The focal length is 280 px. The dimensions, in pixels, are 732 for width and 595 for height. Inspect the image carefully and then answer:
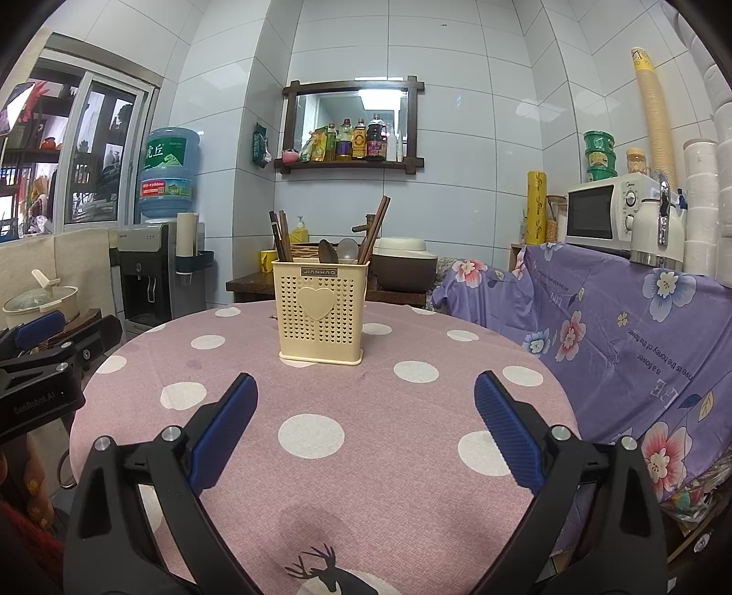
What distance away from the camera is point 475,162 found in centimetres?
126.8

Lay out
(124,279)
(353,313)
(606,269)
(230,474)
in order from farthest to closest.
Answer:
(124,279) → (606,269) → (353,313) → (230,474)

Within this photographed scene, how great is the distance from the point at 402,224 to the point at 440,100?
0.74 meters

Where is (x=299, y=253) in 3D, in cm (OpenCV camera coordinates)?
(-24.9, -16.0, 103.7)

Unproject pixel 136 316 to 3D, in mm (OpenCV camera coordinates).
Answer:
(-1005, 91, 928)

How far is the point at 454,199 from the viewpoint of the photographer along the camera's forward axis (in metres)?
1.33

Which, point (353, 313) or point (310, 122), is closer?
point (353, 313)

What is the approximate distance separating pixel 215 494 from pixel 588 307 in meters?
0.89

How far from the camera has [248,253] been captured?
48.23 inches

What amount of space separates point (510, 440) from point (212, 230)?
127.9 centimetres

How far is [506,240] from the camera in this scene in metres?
1.34

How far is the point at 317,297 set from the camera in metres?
0.40

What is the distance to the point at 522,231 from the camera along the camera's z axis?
1.29m

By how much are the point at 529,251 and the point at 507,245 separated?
0.25 m

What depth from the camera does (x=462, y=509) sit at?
166 millimetres

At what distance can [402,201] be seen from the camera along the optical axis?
1.36 meters

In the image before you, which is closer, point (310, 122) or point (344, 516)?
point (344, 516)

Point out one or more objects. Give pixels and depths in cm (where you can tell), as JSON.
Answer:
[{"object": "purple floral cloth", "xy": [617, 330]}, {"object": "microwave", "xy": [603, 214]}, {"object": "white kettle", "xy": [657, 233]}, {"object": "round pink polka-dot table", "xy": [366, 457], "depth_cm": 23.2}, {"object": "cream perforated utensil holder", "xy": [320, 314], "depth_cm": 41.0}]
